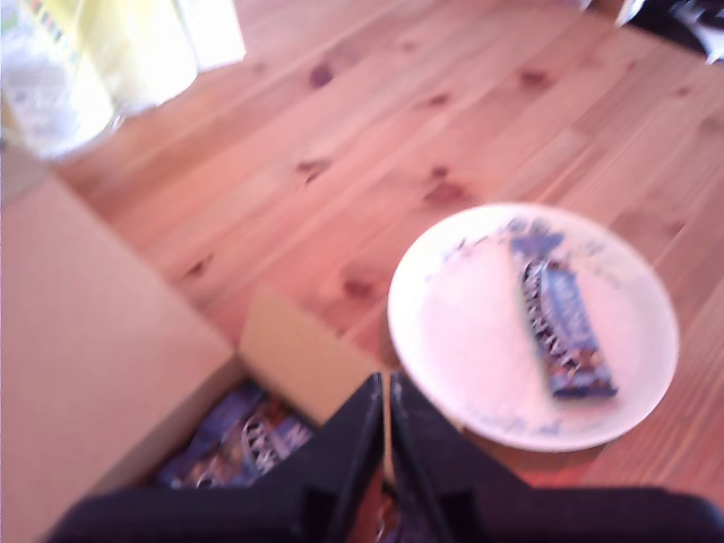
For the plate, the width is 19.3 cm.
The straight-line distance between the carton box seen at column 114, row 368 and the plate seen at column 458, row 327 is 23.2 cm.
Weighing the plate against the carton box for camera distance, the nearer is the carton box.
